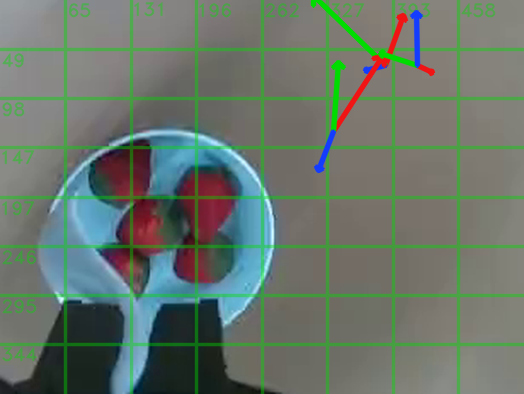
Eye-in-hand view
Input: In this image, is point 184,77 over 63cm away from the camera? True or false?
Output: False.
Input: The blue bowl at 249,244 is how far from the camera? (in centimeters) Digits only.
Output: 36.8
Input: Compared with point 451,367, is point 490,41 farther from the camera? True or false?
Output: False.
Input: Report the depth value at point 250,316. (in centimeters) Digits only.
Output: 42.0
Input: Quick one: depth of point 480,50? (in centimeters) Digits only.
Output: 41.4
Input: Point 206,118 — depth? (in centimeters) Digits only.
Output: 37.4
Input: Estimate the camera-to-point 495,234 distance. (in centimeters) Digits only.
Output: 45.7
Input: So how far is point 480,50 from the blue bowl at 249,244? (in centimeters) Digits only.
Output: 18.8
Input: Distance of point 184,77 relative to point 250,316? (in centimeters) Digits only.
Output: 15.5
